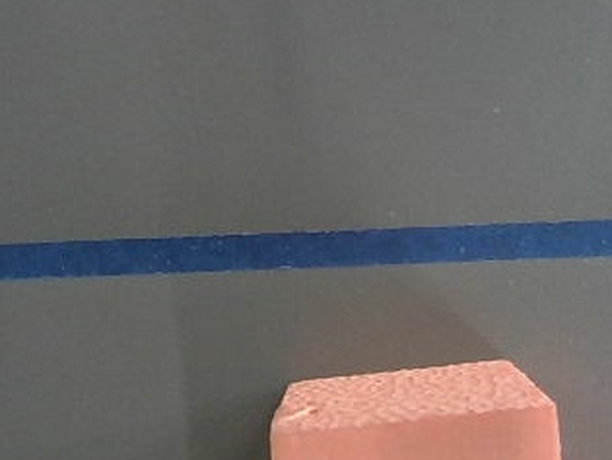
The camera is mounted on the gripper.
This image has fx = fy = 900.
Input: How far does point <601, 45> lie from the point of view of this shot?
Output: In this image, the depth of point <601, 45> is roughly 9.4 inches.
Input: Camera distance of point <447, 14>?
Output: The camera is separated from point <447, 14> by 9.5 inches.
Input: Point <416, 414> and point <331, 177>: which of them is farther from the lens?
Output: Between point <416, 414> and point <331, 177>, the greater distance from the camera belongs to point <331, 177>.
Input: Range to point <70, 295>?
Output: The z-distance from the camera to point <70, 295> is 9.7 inches.
Input: how far away is point <121, 191> from the camera in this shot
Output: The z-distance from the camera to point <121, 191> is 9.7 inches.
Input: Camera distance of point <189, 367>?
Output: Point <189, 367> appears at a camera distance of 9.6 inches.
